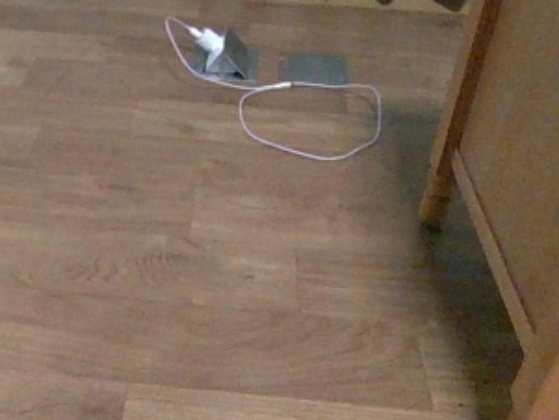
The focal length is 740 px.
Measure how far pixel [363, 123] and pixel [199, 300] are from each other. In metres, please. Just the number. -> 0.516
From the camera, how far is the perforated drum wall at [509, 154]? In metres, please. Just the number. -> No perforated drum wall in this image.
